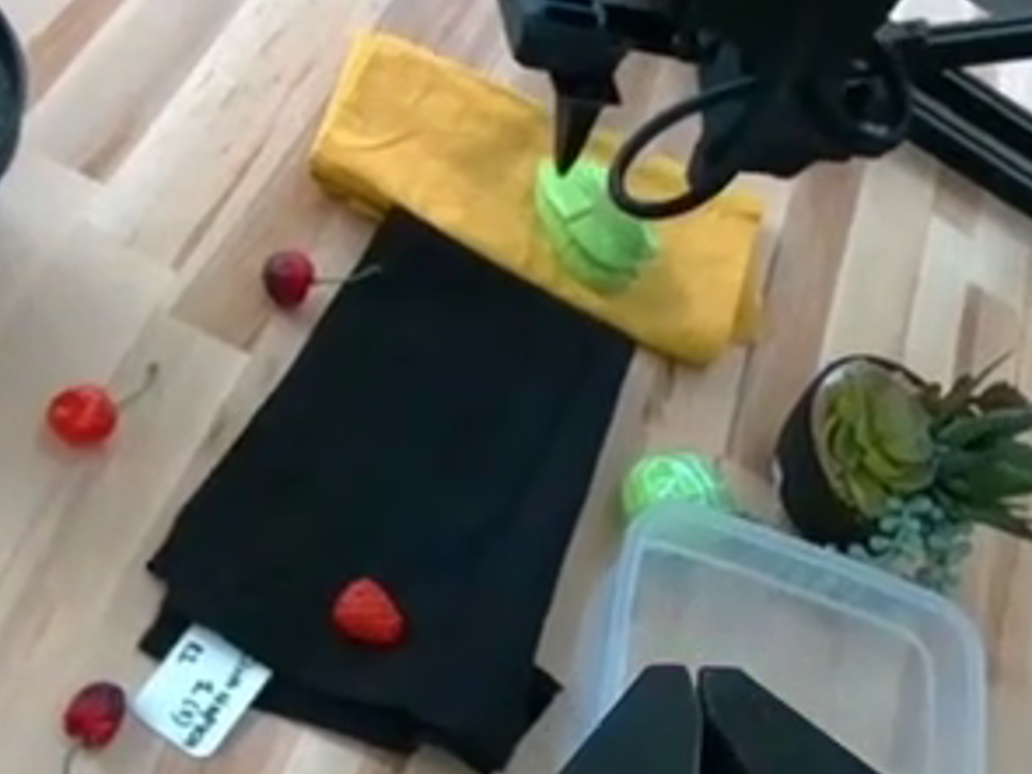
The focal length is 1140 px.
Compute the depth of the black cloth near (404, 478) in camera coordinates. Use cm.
About 49.9 cm from the camera.
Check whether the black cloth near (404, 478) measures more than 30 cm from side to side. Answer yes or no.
No
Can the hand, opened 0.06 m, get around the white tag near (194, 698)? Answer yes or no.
Yes
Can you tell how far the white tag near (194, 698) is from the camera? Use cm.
That's 43.1 cm.
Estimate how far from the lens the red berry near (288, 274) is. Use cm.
I'd say 50.5 cm.
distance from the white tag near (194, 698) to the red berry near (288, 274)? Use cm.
Close to 19.3 cm.
